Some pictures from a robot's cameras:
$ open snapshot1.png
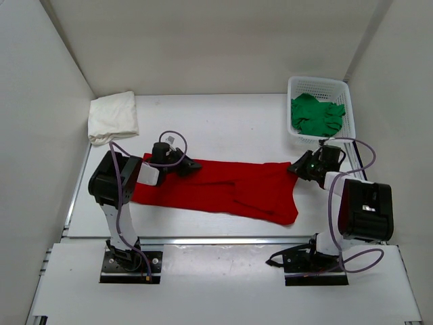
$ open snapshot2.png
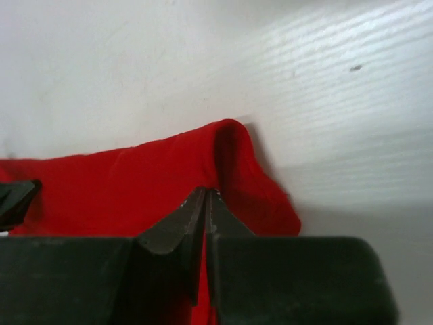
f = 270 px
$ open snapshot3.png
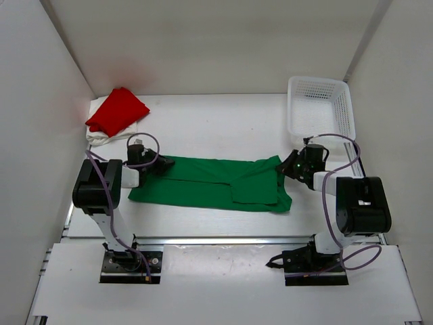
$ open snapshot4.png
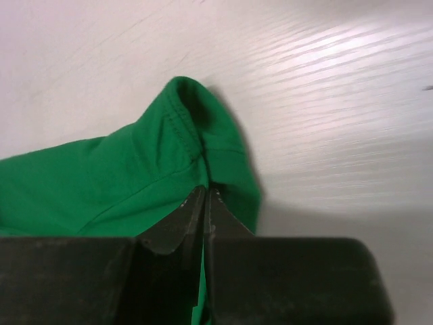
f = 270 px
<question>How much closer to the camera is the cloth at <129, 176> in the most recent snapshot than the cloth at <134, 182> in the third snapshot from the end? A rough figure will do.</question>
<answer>3 centimeters.</answer>
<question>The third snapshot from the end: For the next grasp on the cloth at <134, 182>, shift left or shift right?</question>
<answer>Left.</answer>
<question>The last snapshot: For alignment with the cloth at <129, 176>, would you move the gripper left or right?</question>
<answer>Left.</answer>
